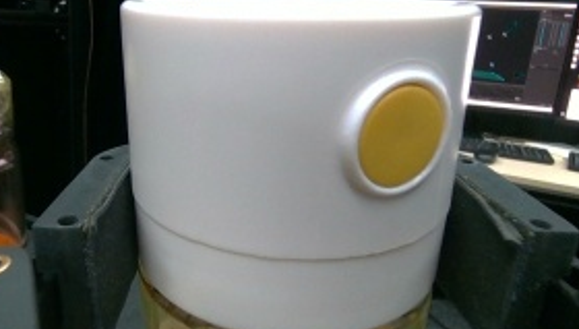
As the crow flies, the surface at <507, 145> to the lid at <290, 152> is 180.3 cm.
Between the surface at <313, 187> and the surface at <540, 112>, the object deeper in the scene is the surface at <540, 112>.
Of the surface at <513, 220> and the surface at <19, 54>, the camera is closer to the surface at <513, 220>.
